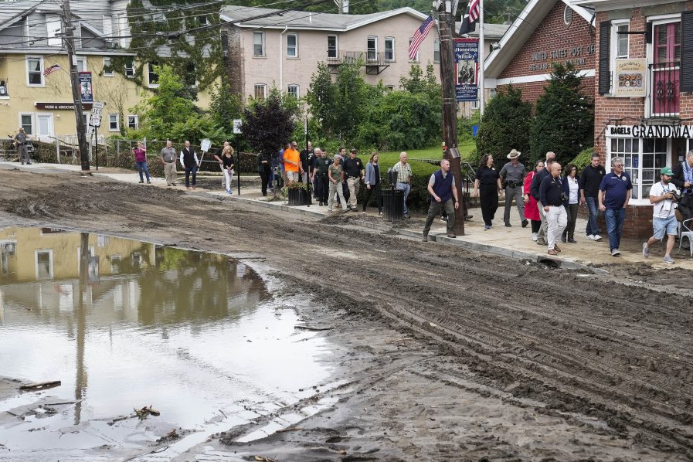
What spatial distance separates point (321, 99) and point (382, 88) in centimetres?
1123

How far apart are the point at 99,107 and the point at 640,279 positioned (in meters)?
31.1

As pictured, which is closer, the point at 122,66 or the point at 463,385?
the point at 463,385

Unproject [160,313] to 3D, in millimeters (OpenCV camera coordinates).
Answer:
(-2798, 1237, 14580)

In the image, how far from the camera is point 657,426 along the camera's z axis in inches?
331

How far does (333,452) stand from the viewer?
8.10 m

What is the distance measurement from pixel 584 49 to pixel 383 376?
20435 millimetres

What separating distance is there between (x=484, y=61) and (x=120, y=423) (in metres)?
25.6

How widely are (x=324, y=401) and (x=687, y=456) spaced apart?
11.9ft

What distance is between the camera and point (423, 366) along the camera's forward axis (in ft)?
35.9

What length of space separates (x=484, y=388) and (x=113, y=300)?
7.70 meters

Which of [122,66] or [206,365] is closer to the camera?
[206,365]

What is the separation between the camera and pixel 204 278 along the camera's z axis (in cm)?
1749

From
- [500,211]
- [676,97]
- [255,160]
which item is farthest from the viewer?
[255,160]

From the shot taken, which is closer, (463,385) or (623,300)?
(463,385)

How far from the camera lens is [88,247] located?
21578mm

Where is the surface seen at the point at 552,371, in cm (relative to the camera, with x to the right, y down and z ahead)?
(220, 151, 1035)

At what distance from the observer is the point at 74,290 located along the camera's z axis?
54.1ft

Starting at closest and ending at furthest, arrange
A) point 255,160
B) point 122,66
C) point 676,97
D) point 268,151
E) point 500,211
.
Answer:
1. point 676,97
2. point 500,211
3. point 268,151
4. point 255,160
5. point 122,66

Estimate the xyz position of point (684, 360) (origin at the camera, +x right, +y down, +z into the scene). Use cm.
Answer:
(370, 142, 1059)

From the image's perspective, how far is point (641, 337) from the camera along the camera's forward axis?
464 inches

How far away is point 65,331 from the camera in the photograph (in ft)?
43.9

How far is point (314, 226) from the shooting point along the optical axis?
24.4 metres
